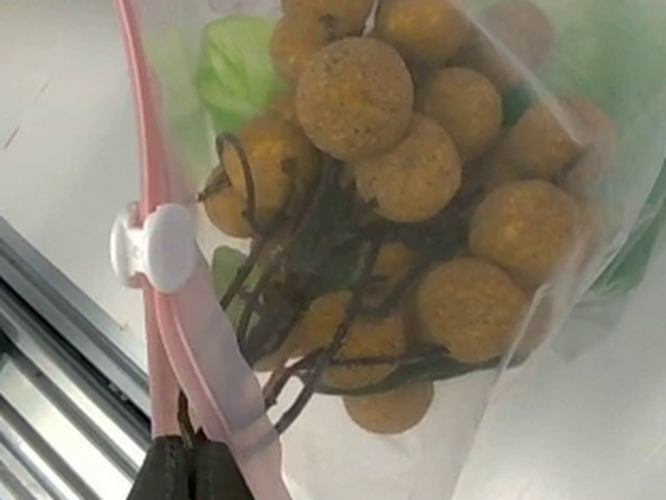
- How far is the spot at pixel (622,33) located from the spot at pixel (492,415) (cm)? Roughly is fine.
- Approximately 17cm
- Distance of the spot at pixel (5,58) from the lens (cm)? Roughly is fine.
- Approximately 50cm
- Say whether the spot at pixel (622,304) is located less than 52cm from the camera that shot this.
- Yep
